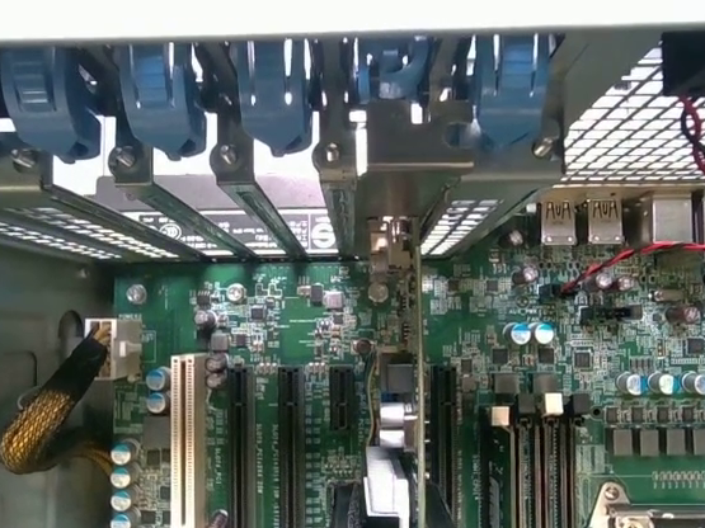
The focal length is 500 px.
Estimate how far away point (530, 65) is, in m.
0.081
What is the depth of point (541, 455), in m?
0.199
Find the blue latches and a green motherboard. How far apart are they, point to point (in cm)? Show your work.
Blue latches: pixel (273, 95), depth ~ 8.3 cm
Green motherboard: pixel (653, 330), depth ~ 20.3 cm
Difference in the image plane ~ 14.5 cm
Depth difference = 20.3 - 8.3 = 12.0 cm
Total distance = sqrt(difference in the image plane**2 + depth difference**2) = sqrt(14.5**2 + 12.0**2) = 18.8 cm
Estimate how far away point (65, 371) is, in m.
0.148
